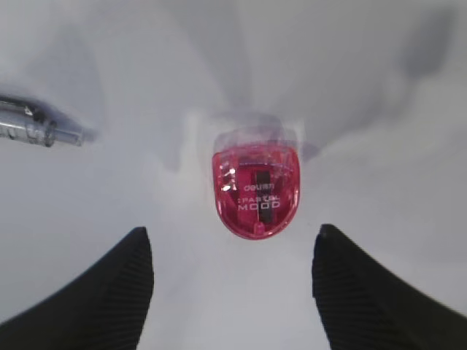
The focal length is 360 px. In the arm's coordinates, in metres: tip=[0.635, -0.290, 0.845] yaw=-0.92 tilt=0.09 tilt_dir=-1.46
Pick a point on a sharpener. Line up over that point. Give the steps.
Sharpener: pixel (257, 191)
Where the gripper would land: (224, 190)
Error right in the picture ≈ 0.014 m
Error up in the picture ≈ 0.000 m
Picture right, in the arm's axes = (cos(yaw), sin(yaw)) = (cos(-0.92), sin(-0.92)) = (0.606, -0.796)
Picture up, in the arm's axes = (-sin(yaw), cos(yaw)) = (0.796, 0.606)
Move = error right * picture right + error up * picture up = 0.014 * (0.606, -0.796) + 0.000 * (0.796, 0.606) = (0.008, -0.011) m
Target = tip + move = (0.635, -0.290) + (0.008, -0.011) = (0.643, -0.301) m
Distance to move = sqrt(0.008^2 + (-0.011)^2) = 0.014 m
Lined up before moving (within 0.02 m)? 0.014 < 0.02, so yes
